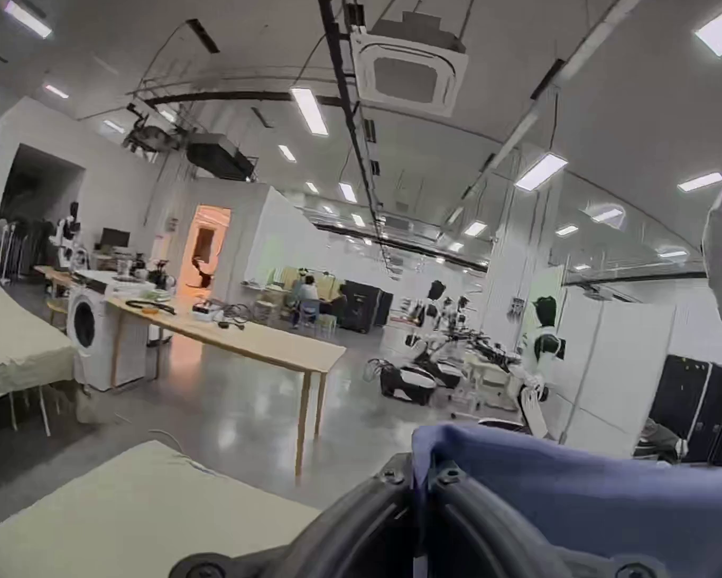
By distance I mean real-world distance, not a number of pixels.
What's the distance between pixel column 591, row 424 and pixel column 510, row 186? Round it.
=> ~512 cm
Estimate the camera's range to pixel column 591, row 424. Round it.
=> ~217 cm
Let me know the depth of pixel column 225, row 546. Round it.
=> ~56 cm
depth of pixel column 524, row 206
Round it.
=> ~541 cm
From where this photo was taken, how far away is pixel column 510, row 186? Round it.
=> ~569 cm
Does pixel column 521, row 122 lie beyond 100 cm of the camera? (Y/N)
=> Y
